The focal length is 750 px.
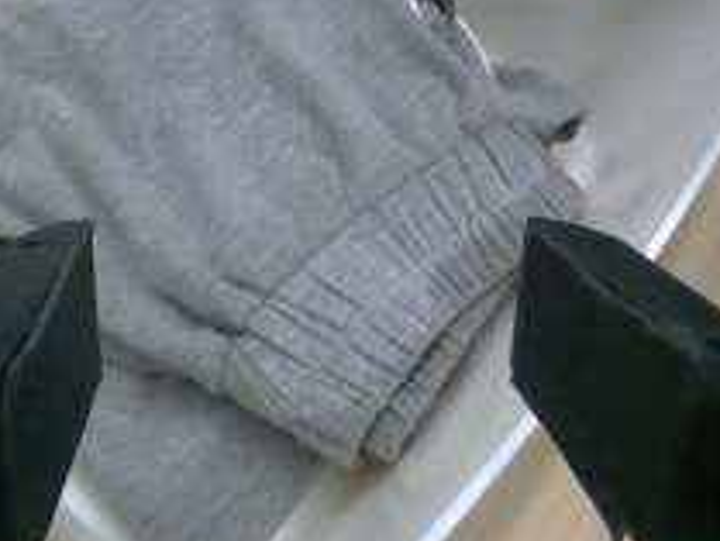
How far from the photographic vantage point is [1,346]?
0.067 metres

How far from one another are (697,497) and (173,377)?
168 millimetres

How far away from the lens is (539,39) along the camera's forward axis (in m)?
0.323

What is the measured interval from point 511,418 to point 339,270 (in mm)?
75

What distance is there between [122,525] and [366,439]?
72 millimetres

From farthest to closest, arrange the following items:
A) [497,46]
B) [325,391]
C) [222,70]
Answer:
1. [497,46]
2. [222,70]
3. [325,391]

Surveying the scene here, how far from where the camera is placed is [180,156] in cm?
23.8

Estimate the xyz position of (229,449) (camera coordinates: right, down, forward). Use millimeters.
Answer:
(-38, 51, 213)

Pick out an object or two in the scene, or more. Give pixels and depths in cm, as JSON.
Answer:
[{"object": "folded grey garment", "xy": [280, 167], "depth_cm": 24.1}]

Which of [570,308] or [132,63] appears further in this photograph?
[132,63]

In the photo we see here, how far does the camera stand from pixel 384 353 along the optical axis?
0.204 meters

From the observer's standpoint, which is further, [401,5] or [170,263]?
[401,5]

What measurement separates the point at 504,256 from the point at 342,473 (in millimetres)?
85

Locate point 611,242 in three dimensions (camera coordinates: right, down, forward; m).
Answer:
(0.030, -0.004, 0.097)

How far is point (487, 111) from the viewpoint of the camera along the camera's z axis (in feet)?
0.836

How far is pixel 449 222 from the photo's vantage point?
0.244 m

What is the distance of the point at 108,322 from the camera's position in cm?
20.5

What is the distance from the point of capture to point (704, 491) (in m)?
0.077
